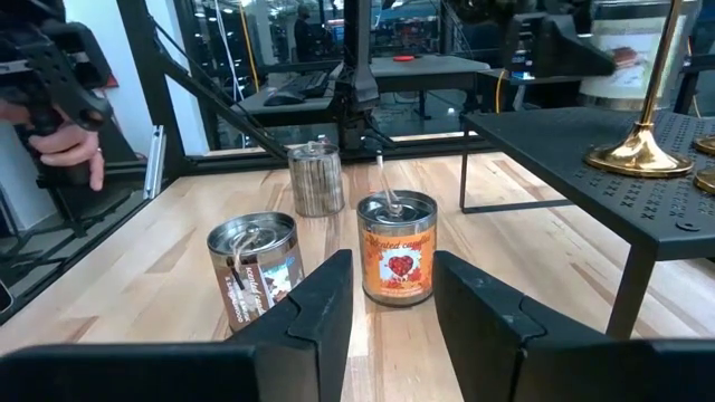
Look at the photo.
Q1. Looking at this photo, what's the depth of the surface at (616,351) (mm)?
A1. about 39 millimetres

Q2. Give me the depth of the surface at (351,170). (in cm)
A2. about 75 centimetres

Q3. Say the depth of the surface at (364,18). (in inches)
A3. about 25 inches

